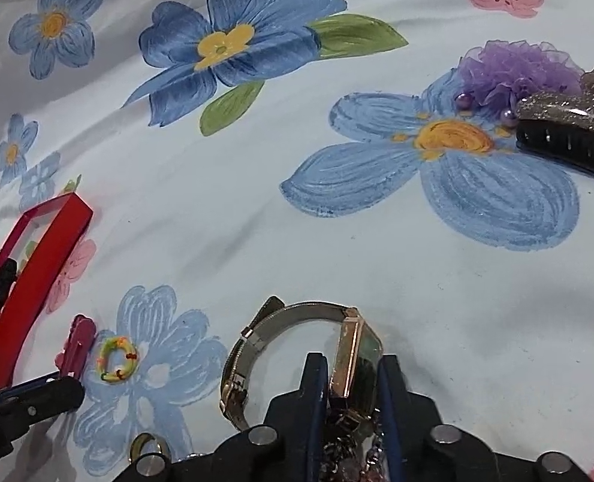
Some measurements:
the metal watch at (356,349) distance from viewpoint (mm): 118
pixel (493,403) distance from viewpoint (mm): 98
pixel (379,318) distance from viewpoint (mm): 133
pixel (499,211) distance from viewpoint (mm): 131
